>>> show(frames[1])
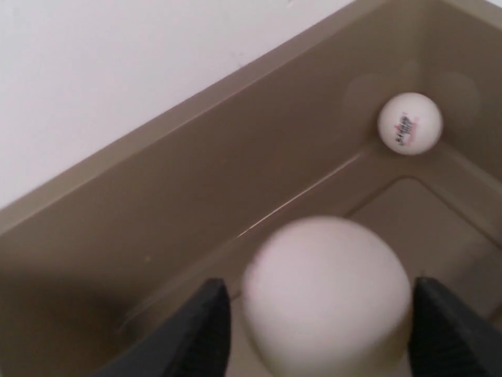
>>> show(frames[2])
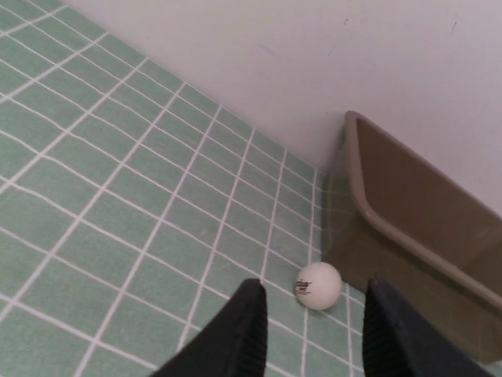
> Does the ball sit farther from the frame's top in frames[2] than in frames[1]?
yes
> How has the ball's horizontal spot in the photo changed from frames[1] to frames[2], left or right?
left
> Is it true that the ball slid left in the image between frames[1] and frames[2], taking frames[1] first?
yes
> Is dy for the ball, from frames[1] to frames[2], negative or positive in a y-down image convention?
positive
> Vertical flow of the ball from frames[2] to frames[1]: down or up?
up
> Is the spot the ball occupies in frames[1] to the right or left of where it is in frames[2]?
right
